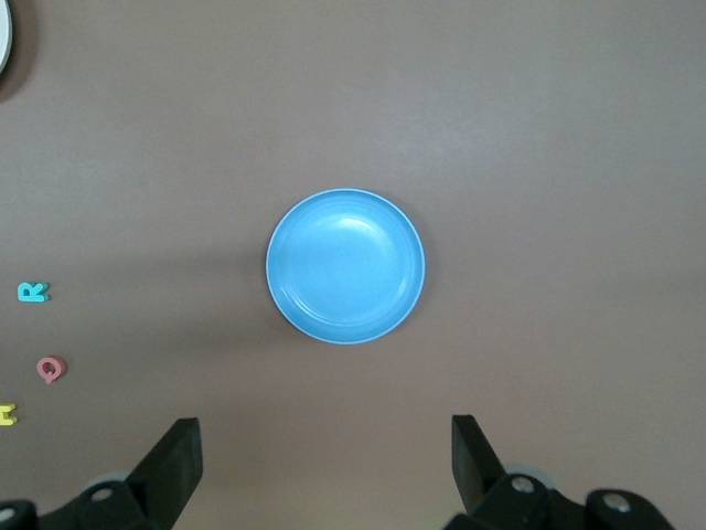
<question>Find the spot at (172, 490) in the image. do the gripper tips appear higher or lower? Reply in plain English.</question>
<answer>In the image, the gripper tips appear higher than the spot at (172, 490).</answer>
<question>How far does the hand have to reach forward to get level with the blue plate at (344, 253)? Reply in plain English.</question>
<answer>The remaining forward travel before the fingers are even with the blue plate at (344, 253) is 389 millimetres.</answer>
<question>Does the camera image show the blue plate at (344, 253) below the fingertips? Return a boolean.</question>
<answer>False.</answer>
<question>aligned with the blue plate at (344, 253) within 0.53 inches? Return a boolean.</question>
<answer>False</answer>
